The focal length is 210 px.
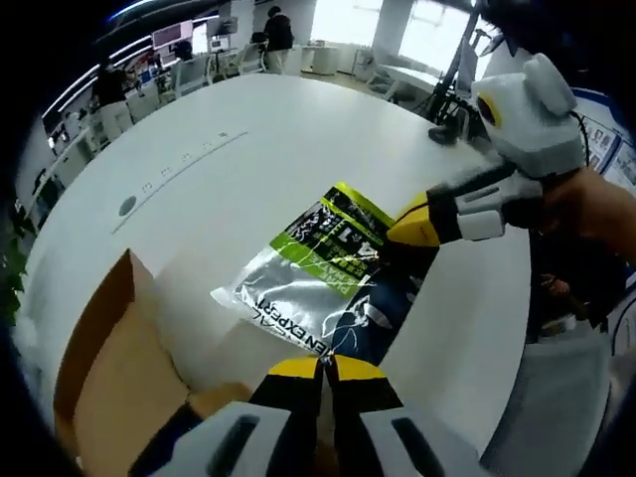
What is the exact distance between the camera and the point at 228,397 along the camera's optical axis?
0.09m

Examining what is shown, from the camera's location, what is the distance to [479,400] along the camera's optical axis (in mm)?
141

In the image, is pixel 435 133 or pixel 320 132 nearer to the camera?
pixel 320 132

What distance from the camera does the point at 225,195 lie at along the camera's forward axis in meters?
0.23

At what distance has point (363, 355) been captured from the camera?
0.13m

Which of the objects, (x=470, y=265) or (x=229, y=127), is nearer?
(x=470, y=265)

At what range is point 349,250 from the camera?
0.546 ft

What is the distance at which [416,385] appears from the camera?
151 mm

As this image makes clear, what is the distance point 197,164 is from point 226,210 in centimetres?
13.2

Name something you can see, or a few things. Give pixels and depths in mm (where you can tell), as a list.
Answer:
- soft pouch (318, 272): 153 mm
- open brown cardboard box (99, 379)
- flat socket strip (179, 164): 257 mm
- white table (229, 119): 338 mm

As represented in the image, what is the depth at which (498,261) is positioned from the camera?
234 mm

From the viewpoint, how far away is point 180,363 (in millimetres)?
135

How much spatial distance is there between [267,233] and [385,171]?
0.19 metres

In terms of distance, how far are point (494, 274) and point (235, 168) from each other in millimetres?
392

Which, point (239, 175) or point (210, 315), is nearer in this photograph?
point (210, 315)

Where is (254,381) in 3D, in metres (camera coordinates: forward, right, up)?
(0.142, -0.059, -0.099)

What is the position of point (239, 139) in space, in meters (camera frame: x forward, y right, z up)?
(0.296, -0.152, 0.204)

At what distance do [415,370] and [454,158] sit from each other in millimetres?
426
